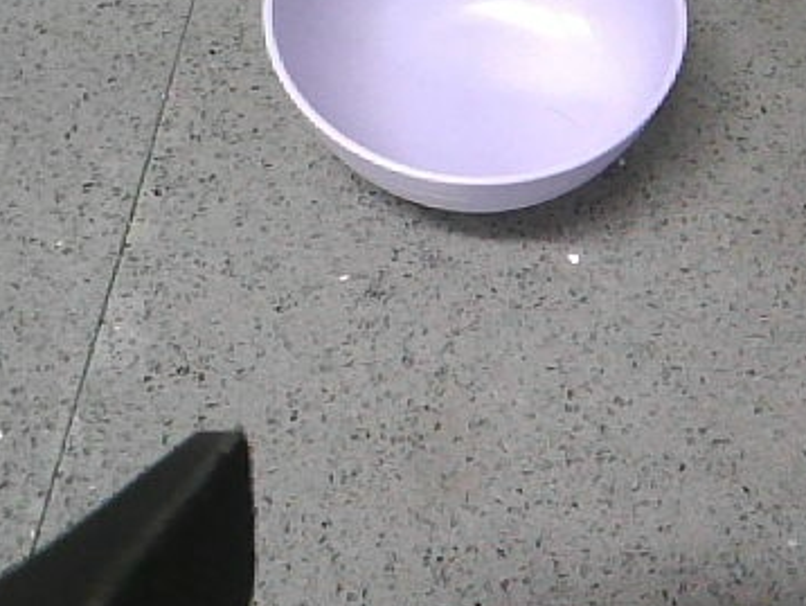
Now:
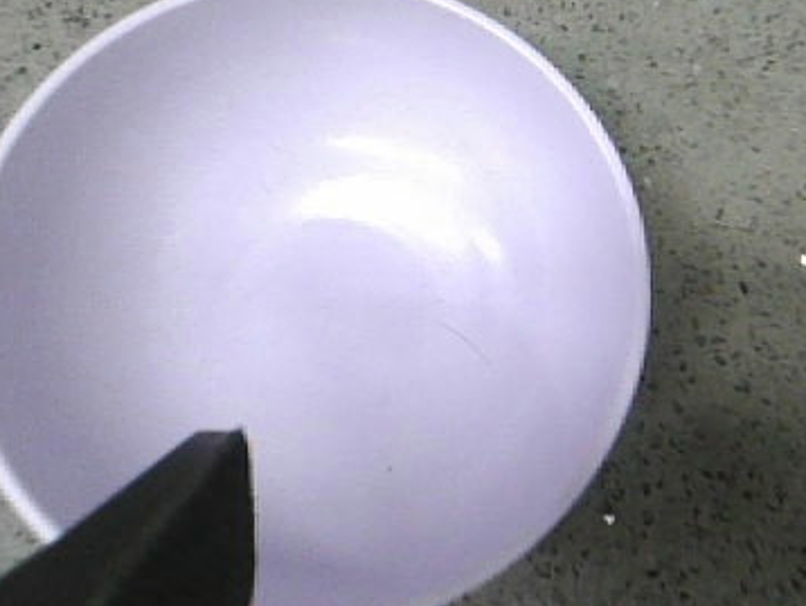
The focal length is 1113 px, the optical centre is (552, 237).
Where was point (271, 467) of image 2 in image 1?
[435, 157]
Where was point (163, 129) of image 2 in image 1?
out of view
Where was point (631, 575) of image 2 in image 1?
[669, 271]
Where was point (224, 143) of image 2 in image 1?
out of view
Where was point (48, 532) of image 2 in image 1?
[316, 106]
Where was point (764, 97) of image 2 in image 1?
[793, 3]
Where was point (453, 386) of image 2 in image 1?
[559, 130]
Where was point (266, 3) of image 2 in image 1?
out of view
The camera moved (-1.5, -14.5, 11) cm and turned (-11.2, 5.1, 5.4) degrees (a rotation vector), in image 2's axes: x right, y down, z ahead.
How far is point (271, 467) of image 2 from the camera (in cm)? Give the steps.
In image 1: (435, 157)
Lens distortion: small
With the camera's turn undone = (435, 157) rotated by (11.2, -5.1, -5.4) degrees = (310, -53)
Disparity in y = -53 - 467 = -520 px
Pixels from centre = -53 - 237 = -290 px
Depth = (focal length * move down - pixels from centre * move ahead) / disparity = (1113 * (-14.5) - (-290) * 11) / (-520) = (-16138.5 - (-3190)) / (-520) = -12948.5 / (-520) = 24.9 cm
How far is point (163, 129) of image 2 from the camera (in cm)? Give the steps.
In image 1: out of view, so can't triangulate
Estimated depth ~ 24.6 cm
